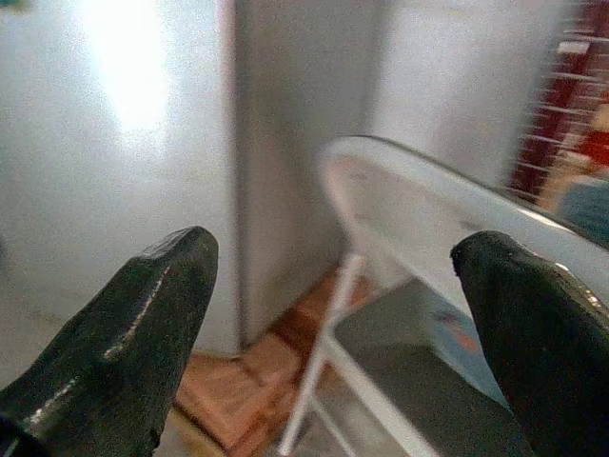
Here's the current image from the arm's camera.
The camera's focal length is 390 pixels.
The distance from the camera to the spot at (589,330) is 0.061 meters.
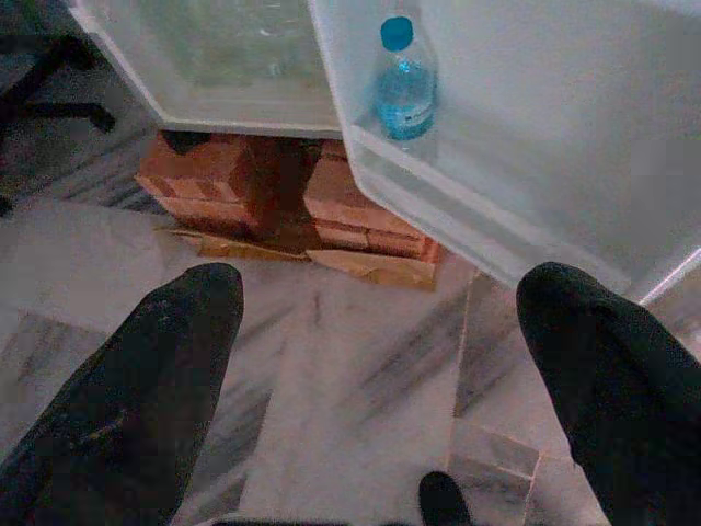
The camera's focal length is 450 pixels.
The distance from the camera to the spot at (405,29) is 0.355 meters.
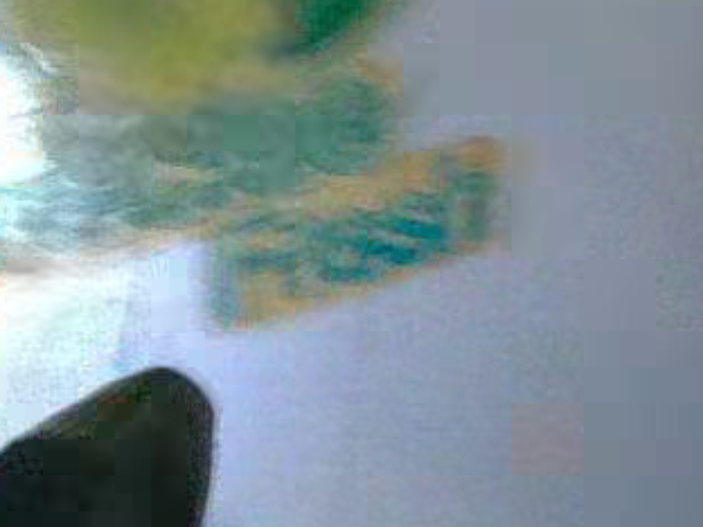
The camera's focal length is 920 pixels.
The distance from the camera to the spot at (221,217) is 0.328 meters.
